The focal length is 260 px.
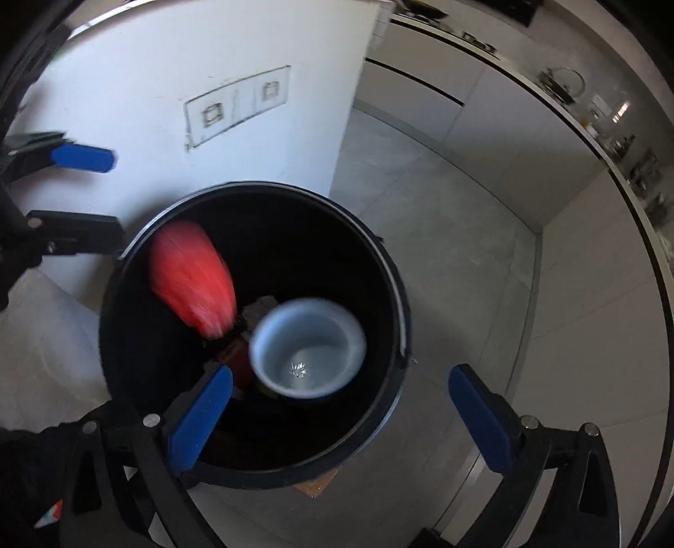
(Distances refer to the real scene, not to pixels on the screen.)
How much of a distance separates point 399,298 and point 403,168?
1.333 metres

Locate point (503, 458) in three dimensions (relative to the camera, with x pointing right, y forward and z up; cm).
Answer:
(5.0, 5.4, -5.1)

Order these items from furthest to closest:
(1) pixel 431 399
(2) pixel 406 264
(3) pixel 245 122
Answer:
(2) pixel 406 264
(1) pixel 431 399
(3) pixel 245 122

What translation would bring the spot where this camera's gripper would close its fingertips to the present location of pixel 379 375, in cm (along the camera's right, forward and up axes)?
(2.7, 4.3, -2.2)

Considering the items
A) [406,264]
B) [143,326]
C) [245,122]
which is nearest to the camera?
[143,326]

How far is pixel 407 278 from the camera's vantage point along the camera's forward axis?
3.264ft

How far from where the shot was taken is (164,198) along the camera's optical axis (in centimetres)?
28.3

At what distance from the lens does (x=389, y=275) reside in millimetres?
187

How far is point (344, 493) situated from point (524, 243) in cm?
158.7

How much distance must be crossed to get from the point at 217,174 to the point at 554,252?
1.500m

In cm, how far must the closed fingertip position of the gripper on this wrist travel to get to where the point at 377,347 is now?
7.5

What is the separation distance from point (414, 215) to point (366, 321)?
104.7 centimetres

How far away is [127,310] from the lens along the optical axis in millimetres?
161

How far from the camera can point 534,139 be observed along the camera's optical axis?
93.0 cm

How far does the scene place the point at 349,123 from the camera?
139.1 centimetres

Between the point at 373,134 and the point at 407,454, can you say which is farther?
the point at 373,134

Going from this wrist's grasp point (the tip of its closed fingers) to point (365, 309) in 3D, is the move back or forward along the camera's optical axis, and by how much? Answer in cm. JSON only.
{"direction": "forward", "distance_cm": 9.6}

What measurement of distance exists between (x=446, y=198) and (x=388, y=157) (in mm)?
397

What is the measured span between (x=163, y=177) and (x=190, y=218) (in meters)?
0.139

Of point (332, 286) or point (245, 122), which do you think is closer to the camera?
point (332, 286)

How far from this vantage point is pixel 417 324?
924 mm

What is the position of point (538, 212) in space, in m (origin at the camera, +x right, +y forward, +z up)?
(1.260, 1.224, 0.497)

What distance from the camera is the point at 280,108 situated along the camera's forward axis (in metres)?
0.347

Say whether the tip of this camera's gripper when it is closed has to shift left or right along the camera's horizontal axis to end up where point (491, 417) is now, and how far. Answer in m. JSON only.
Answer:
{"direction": "right", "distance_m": 0.049}

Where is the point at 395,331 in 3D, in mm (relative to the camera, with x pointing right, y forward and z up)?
(38, 172, -28)

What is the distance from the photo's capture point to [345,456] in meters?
0.133

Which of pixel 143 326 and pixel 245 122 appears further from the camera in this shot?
pixel 245 122
